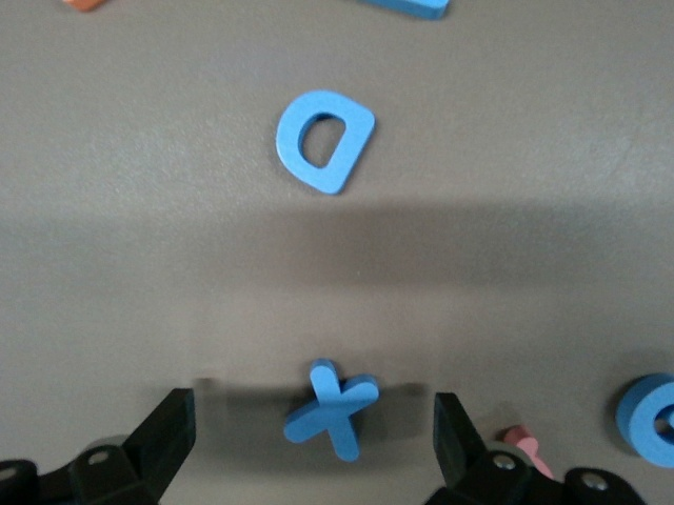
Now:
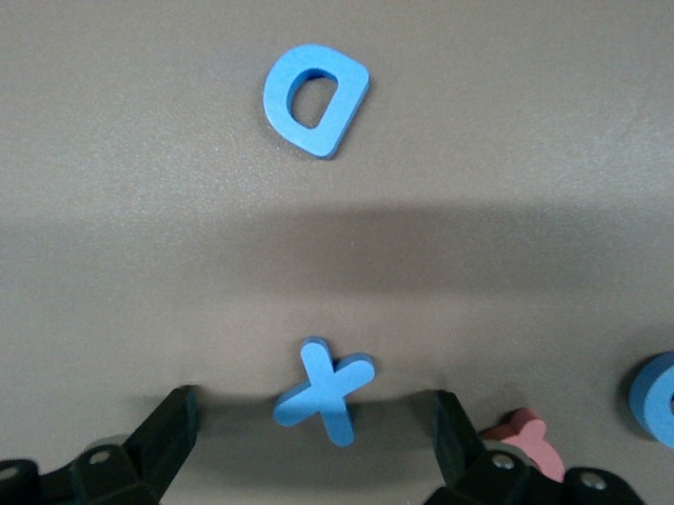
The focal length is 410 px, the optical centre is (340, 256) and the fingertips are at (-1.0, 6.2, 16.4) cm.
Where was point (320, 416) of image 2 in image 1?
[328, 433]
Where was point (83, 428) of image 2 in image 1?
[95, 423]
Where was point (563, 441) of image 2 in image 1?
[555, 457]
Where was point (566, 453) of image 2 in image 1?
[557, 469]
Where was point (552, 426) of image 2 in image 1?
[544, 443]
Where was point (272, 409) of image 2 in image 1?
[282, 425]
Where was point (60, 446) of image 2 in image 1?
[72, 438]
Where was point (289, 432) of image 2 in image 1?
[297, 447]
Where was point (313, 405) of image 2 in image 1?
[321, 423]
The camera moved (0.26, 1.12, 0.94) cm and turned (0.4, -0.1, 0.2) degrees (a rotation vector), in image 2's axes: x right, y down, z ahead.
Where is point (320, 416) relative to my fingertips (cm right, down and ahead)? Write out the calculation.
Same point in image 1: (328, 433)
Lens distortion: small
Without the rotation = (328, 433) rotated by (-0.4, 0.1, -0.2) degrees = (329, 436)
Disparity in y = 436 - 416 = 20 px
Pixels from centre = 436 - 256 = 180 px
Depth = (focal length · move down - pixels from centre · move ahead) / disparity = (410 · 1.12 - 180 · 0.94) / 20 = (459.2 - 169.2) / 20 = 290 / 20 = 14.5 cm
Right of the camera = (x - centre x) · depth / focal length = (320 - 340) · 14.5 / 410 = -0.7 cm
Down from the camera = (y - centre y) · depth / focal length = (416 - 256) · 14.5 / 410 = 5.7 cm
From the fingertips = (right, down, depth) - fingertips = (-0.7, 5.7, 14.5) - (-1.0, 6.2, 16.4) = (0.3, -0.5, -1.9) cm
Between the fingers? yes
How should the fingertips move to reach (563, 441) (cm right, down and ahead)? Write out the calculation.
Same point in image 1: (555, 457)
Lens distortion: small
Without the rotation = (555, 457) rotated by (-0.4, 0.1, -0.2) degrees = (557, 460)
Disparity in y = 460 - 441 = 19 px
Pixels from centre = 460 - 256 = 204 px
Depth = (focal length · move down - pixels from centre · move ahead) / disparity = (410 · 1.12 - 204 · 0.94) / 19 = (459.2 - 191.76) / 19 = 267.44 / 19 = 14.1 cm
Right of the camera = (x - centre x) · depth / focal length = (563 - 340) · 14.1 / 410 = 7.7 cm
Down from the camera = (y - centre y) · depth / focal length = (441 - 256) · 14.1 / 410 = 6.4 cm
From the fingertips = (right, down, depth) - fingertips = (7.7, 6.4, 14.1) - (-1.0, 6.2, 16.4) = (8.7, 0.2, -2.3) cm
Between the fingers? no
